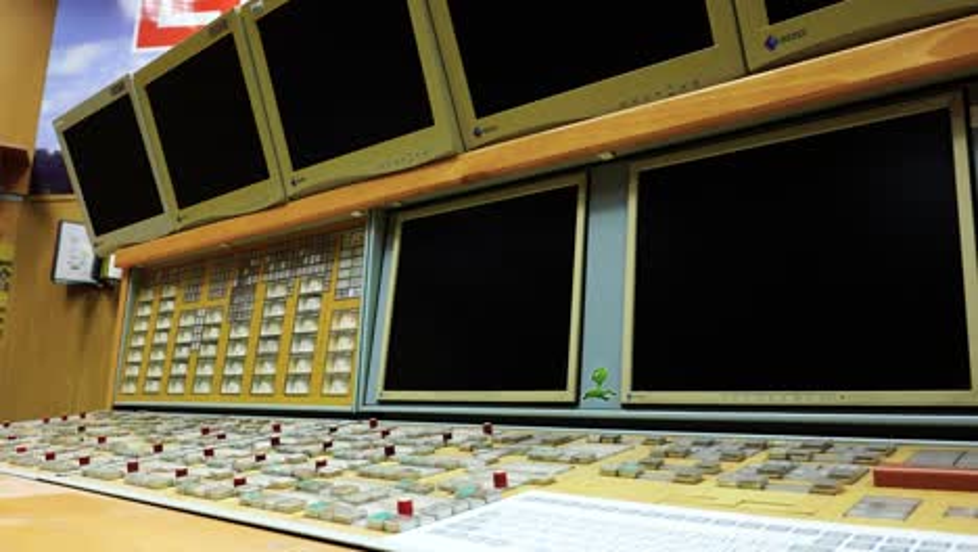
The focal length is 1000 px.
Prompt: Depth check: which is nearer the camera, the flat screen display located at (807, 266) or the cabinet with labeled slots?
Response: flat screen display

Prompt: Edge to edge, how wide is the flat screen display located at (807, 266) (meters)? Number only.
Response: 0.4

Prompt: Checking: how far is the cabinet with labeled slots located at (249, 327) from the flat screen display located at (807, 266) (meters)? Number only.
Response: 1.1

